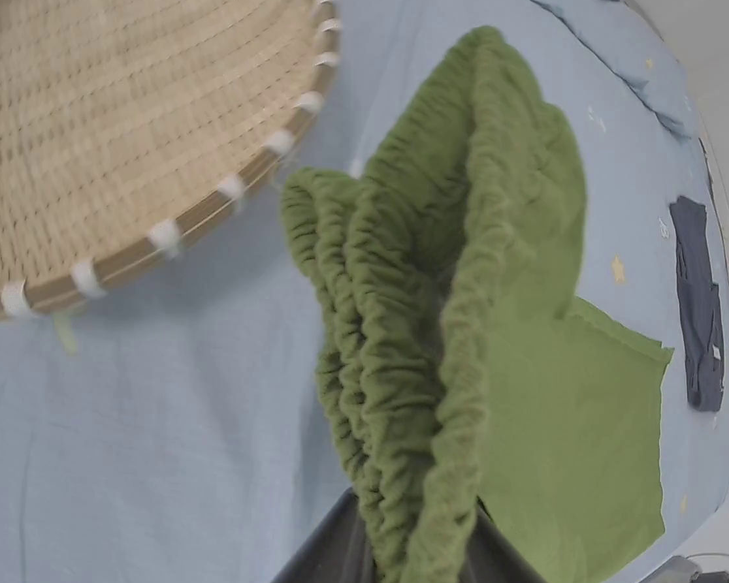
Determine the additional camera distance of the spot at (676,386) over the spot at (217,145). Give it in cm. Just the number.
19.8
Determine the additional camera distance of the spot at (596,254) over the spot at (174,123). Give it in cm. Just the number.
14.8
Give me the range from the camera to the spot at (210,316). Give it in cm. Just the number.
17.4
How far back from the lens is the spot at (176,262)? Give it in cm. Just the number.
17.2
